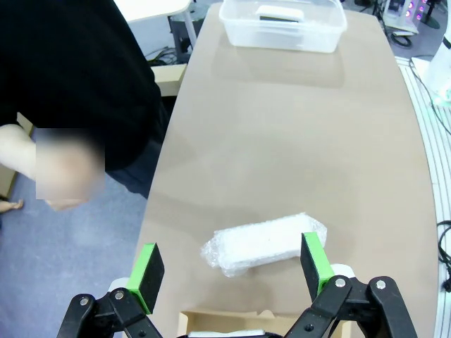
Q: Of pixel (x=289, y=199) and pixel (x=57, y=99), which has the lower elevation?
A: pixel (x=289, y=199)
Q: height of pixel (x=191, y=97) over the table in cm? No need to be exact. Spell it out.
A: zero centimetres
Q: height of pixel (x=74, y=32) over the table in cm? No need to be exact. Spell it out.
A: twenty-six centimetres
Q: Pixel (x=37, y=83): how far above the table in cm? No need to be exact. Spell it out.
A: twenty-three centimetres
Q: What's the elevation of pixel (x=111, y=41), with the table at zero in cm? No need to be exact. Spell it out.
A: seventeen centimetres
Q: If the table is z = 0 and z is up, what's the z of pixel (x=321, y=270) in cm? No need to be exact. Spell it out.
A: thirty-three centimetres
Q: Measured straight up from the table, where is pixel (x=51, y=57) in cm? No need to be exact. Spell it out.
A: twenty-five centimetres
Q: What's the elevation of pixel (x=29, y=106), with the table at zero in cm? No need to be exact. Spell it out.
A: nineteen centimetres
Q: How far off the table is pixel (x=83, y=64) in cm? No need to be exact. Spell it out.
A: nineteen centimetres
